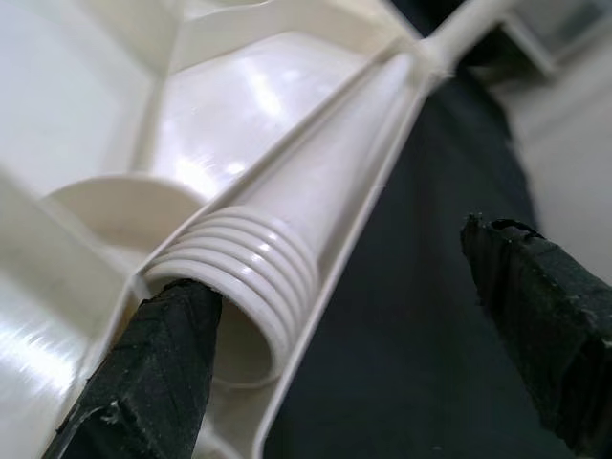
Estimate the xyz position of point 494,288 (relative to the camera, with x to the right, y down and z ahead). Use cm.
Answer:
(4.3, 1.5, 8.8)

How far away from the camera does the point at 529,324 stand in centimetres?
7.5

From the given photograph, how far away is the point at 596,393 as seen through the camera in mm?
61

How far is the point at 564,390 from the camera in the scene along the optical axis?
0.218 ft

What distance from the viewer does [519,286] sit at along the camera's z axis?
79 millimetres

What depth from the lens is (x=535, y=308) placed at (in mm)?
73

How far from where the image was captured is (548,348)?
6.9cm

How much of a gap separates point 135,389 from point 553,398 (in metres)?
0.07

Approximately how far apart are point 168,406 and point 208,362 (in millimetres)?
16

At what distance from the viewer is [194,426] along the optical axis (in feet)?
0.25

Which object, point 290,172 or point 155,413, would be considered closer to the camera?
point 155,413

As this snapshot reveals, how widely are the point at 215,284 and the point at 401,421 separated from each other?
139 millimetres

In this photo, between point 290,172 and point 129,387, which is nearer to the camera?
point 129,387

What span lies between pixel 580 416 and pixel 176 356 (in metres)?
0.07

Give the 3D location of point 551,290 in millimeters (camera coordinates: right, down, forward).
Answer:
(44, 12, 69)

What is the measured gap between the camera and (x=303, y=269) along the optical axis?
10.1 centimetres

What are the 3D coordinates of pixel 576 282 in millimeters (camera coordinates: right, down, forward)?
(48, 10, 68)

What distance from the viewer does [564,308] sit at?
6.5 cm

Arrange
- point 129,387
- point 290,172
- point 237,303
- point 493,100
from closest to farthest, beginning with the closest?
point 129,387, point 237,303, point 290,172, point 493,100

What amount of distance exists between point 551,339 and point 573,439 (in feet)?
0.06

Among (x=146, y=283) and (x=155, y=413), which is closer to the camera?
(x=155, y=413)

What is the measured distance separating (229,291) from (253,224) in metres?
0.02

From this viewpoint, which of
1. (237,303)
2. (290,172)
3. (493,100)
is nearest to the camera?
(237,303)
